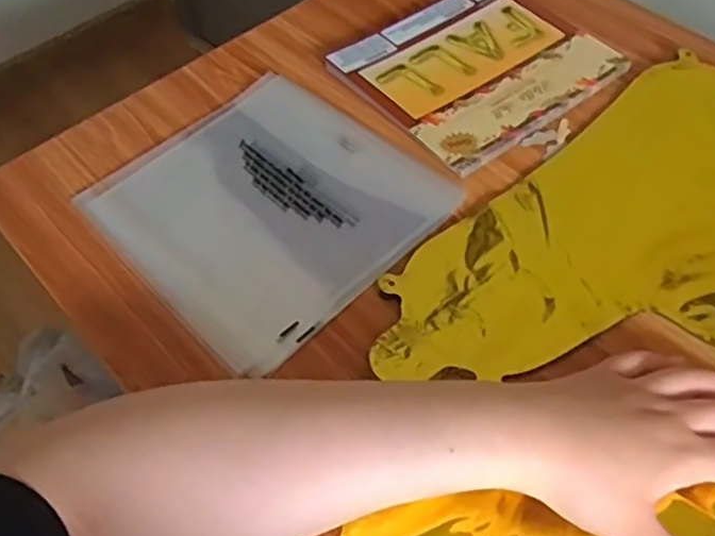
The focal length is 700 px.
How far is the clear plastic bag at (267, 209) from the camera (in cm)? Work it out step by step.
Endpoints: (174, 314), (378, 136)
Real size ≈ 19.6 cm
Size in pixels = √((378 − 174)² + (314 − 136)²) = 271 px
Distance = focal length × real size / size in pixels = 700 × 19.6 / 271 = 50.6 cm
